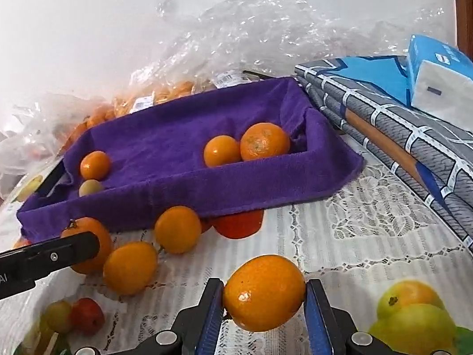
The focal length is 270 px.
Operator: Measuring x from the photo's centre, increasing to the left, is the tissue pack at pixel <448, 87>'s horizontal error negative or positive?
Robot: negative
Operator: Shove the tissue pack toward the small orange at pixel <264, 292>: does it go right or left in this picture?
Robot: left
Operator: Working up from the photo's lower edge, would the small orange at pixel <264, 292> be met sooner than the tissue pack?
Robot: yes
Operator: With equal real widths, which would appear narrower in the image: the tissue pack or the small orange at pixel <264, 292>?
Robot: the tissue pack
